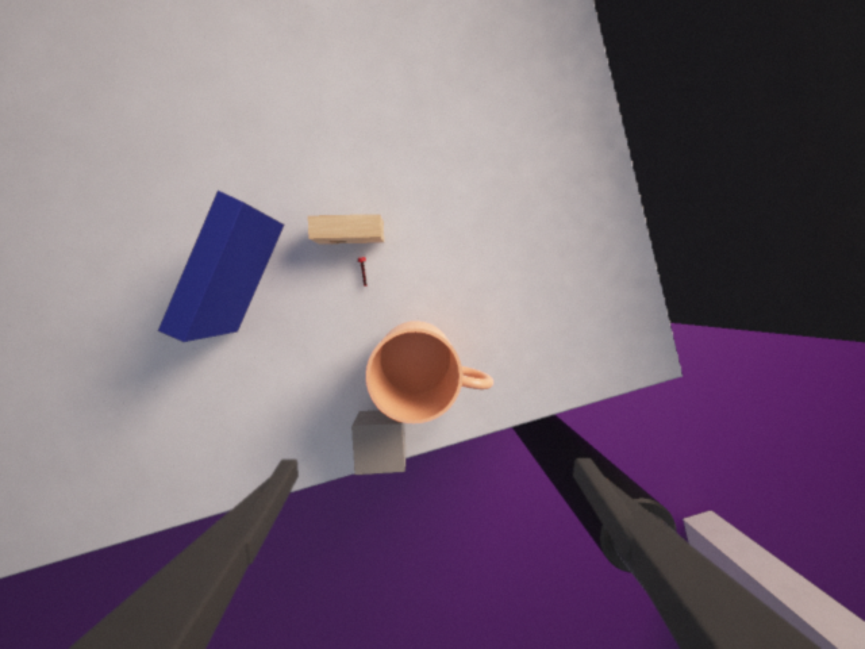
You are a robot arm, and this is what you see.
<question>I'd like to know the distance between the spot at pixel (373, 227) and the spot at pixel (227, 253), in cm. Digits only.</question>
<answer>13</answer>
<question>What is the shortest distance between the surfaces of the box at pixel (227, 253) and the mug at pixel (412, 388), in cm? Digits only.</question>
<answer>15</answer>
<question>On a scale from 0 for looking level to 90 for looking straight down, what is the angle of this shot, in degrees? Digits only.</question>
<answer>85</answer>
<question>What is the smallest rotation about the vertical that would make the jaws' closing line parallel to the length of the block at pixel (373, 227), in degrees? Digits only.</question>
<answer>2</answer>
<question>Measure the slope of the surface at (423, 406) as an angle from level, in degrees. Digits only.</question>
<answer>90</answer>
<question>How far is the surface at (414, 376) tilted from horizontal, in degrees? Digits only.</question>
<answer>0</answer>
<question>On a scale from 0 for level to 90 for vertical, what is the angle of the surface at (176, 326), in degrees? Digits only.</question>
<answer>0</answer>
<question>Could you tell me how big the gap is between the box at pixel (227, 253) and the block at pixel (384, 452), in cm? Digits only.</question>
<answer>16</answer>
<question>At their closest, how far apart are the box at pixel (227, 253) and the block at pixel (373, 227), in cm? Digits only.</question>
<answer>3</answer>
